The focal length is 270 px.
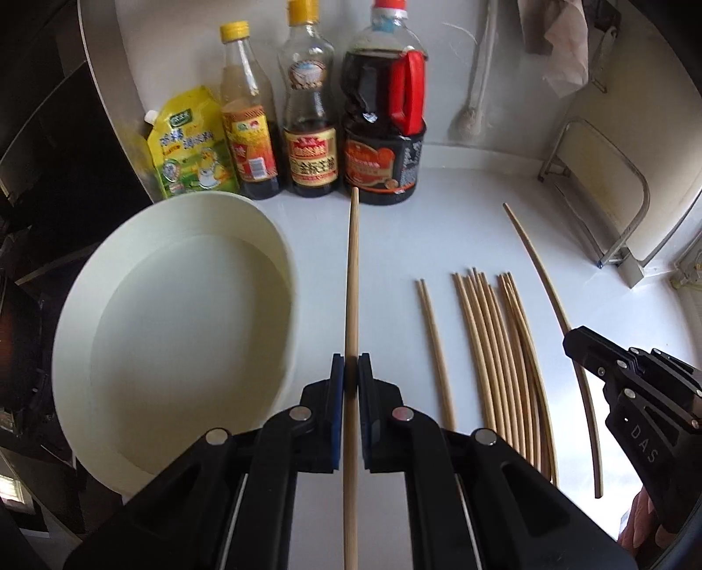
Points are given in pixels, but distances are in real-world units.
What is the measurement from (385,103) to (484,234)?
0.666 feet

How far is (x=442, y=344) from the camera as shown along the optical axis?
24.0 centimetres

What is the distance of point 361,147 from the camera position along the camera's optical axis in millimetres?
267

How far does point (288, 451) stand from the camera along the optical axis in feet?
0.201

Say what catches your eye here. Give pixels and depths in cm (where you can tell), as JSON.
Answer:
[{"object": "yellow-green pouch", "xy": [189, 140], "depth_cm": 28.6}, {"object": "tabletop", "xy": [395, 228], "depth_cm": 31.6}, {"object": "big white bowl", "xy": [176, 333], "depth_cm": 22.0}, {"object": "single chopstick", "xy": [352, 280]}]

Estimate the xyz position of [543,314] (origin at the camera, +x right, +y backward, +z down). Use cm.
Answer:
(22.3, -25.3, 2.3)

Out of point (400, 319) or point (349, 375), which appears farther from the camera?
point (400, 319)

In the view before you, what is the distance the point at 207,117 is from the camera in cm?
27.0

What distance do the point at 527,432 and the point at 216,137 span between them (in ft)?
1.647

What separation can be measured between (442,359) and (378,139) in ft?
0.761

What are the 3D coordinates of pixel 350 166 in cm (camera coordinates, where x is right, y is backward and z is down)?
(0.0, -30.2, -15.5)

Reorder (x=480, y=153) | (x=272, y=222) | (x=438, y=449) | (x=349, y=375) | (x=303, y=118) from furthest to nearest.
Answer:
1. (x=480, y=153)
2. (x=303, y=118)
3. (x=272, y=222)
4. (x=349, y=375)
5. (x=438, y=449)

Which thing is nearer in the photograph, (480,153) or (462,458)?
(462,458)

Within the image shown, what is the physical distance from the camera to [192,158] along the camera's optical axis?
0.302 meters

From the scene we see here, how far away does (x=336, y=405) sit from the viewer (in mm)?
85

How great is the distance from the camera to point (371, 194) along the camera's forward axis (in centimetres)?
32.1

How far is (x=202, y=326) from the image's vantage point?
0.225 m

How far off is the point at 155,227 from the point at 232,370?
20.0 centimetres
